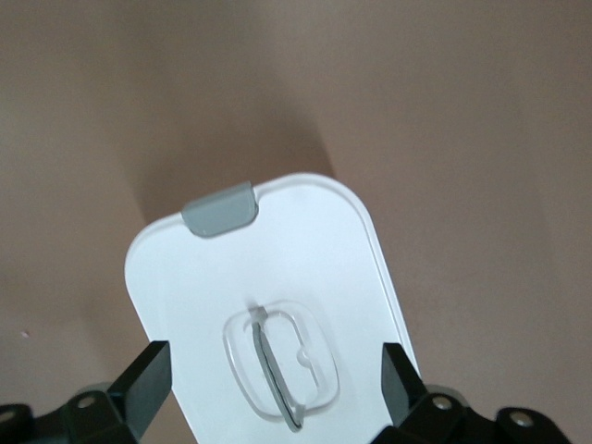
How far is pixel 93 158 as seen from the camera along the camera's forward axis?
461mm

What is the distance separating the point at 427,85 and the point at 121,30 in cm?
36.9

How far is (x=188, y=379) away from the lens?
0.349m

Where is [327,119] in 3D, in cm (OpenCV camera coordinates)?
(3.5, -12.7, 43.0)

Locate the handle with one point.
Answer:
(274, 367)

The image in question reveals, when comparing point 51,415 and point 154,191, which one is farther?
point 154,191

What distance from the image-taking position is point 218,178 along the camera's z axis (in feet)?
1.492

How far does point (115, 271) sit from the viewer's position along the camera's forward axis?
1.616ft

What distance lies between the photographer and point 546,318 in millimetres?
460

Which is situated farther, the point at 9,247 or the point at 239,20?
the point at 9,247

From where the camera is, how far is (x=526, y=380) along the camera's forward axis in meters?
0.480

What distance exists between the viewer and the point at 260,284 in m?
0.319

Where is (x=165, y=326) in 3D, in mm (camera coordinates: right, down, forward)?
(-126, 95, 335)

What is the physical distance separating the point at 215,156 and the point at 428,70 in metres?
0.273

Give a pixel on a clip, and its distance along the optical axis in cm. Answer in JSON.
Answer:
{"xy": [220, 208], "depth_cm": 29.9}

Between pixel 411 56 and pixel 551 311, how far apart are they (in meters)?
0.366

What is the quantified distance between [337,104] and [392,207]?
143mm

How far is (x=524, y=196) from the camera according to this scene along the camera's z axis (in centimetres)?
43.1

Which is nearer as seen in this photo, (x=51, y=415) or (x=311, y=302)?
(x=51, y=415)
